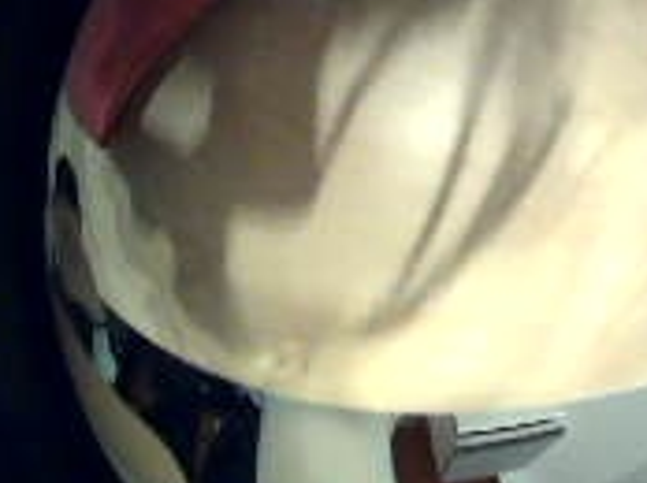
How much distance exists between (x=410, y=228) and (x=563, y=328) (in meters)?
0.099

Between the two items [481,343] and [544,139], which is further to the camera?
[481,343]

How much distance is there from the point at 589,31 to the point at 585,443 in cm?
116.9

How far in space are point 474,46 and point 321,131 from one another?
4.8 centimetres

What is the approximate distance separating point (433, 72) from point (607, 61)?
0.176 ft

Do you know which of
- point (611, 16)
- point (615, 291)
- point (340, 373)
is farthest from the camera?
point (340, 373)

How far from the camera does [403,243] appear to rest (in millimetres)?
96

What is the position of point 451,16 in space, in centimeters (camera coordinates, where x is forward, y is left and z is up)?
(5.6, -2.2, 5.7)

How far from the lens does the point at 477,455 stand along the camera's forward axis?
2.346 ft

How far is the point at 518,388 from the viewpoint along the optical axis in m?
0.140

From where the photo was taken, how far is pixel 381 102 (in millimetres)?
74

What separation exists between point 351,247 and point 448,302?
0.143 ft

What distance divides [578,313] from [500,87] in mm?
116

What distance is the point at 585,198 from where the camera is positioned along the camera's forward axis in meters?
0.065

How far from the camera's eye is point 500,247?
0.086 m

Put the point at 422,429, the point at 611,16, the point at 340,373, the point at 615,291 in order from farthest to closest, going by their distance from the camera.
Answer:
the point at 422,429 > the point at 340,373 > the point at 615,291 > the point at 611,16

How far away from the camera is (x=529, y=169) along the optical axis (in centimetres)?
6.8

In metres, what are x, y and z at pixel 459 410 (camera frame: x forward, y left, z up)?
(0.162, -0.070, -0.113)

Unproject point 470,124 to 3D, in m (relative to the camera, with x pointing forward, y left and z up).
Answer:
(0.068, -0.036, 0.033)

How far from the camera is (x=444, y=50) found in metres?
0.061

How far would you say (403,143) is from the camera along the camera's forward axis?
0.254 ft

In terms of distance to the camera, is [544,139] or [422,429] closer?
[544,139]

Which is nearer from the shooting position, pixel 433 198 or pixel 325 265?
pixel 433 198
